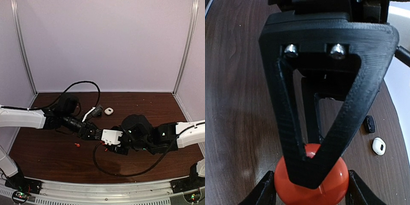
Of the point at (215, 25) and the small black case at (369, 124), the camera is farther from the small black case at (369, 124).
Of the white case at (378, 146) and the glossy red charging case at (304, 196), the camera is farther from the white case.
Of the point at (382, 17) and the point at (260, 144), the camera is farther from the point at (260, 144).
